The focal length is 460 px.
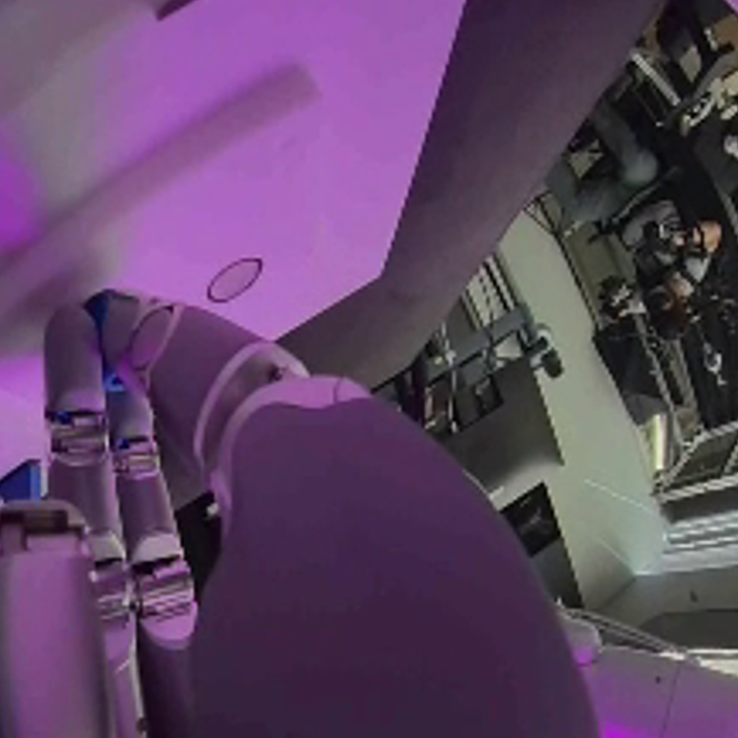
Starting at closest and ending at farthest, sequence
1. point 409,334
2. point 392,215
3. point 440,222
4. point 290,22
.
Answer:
point 290,22 → point 392,215 → point 440,222 → point 409,334

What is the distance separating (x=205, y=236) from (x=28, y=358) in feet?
0.204

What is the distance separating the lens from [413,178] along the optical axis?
0.657 feet

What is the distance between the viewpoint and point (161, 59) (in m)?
0.079

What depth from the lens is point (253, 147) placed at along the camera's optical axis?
109mm

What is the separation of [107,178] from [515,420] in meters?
1.550

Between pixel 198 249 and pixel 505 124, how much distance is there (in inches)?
5.88

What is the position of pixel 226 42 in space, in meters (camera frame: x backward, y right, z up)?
(-0.087, -0.026, 0.056)

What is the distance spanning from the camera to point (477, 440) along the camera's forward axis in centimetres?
150.0

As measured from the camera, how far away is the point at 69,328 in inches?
4.12

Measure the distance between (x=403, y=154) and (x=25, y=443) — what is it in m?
0.174

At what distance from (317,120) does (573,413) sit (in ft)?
10.887

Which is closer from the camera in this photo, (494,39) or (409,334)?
(494,39)

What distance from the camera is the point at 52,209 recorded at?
8.6cm

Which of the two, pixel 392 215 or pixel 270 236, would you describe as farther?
pixel 392 215

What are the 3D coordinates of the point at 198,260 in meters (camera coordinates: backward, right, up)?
(-0.135, -0.051, 0.028)

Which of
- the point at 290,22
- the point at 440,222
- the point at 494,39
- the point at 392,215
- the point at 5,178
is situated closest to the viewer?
the point at 5,178

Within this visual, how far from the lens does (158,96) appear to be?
0.085 m

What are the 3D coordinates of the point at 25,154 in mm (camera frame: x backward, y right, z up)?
(-71, -63, 38)

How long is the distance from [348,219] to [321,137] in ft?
0.194

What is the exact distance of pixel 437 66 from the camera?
140 mm

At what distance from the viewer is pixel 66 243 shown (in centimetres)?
9.2
